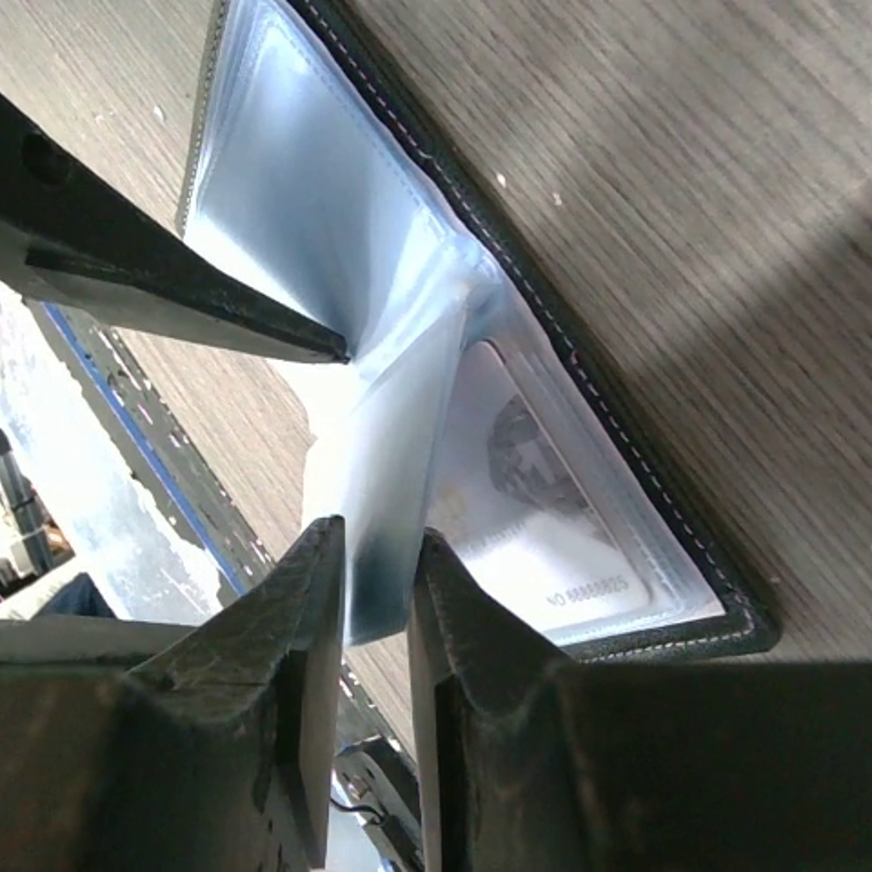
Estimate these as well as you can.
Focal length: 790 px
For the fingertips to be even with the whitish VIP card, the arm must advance 0.9 centimeters.
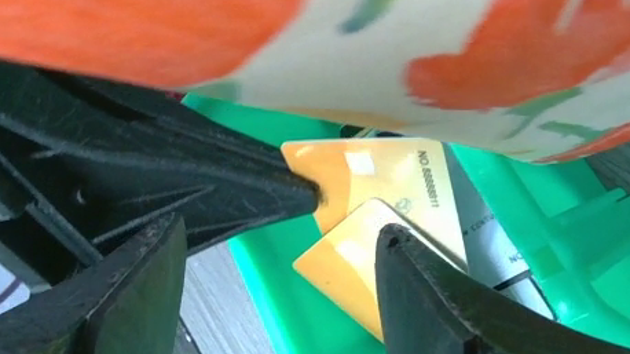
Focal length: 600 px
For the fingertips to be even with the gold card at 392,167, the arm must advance 3.9 centimeters.
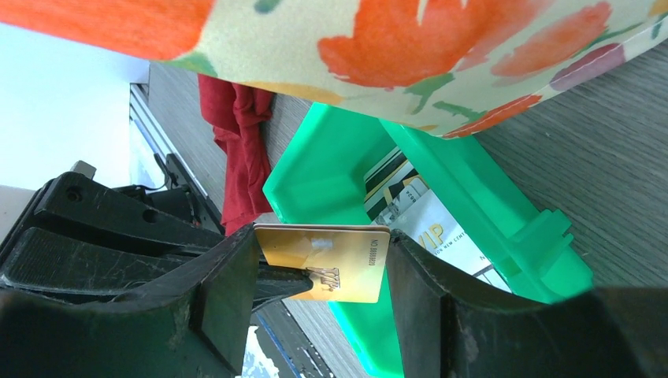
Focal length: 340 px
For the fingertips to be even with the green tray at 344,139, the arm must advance 8.7 centimeters.
